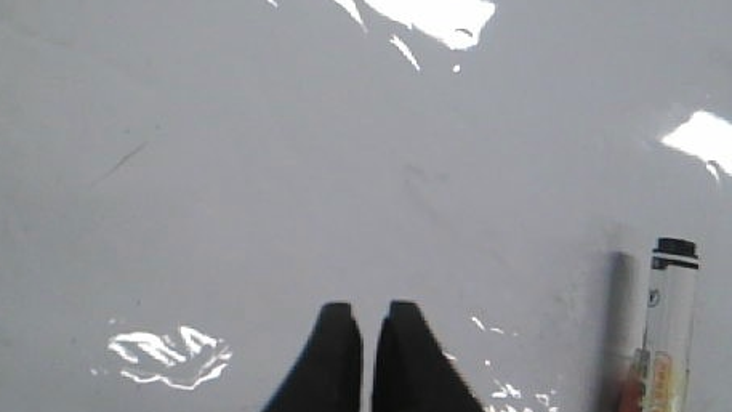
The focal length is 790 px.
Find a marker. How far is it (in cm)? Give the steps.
Position in the image: (659, 366)
Edges: (639, 393), (683, 397)
Size in pixels = sqrt((683 - 639)**2 + (397 - 393)**2) = 44 px
True size ~ 1.6 cm
Distance = focal length * true size / size in pixels = 790 * 1.6 / 44 = 28.7 cm
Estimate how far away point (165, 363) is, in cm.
22.0
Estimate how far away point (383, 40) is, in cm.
26.2
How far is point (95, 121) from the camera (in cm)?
21.7
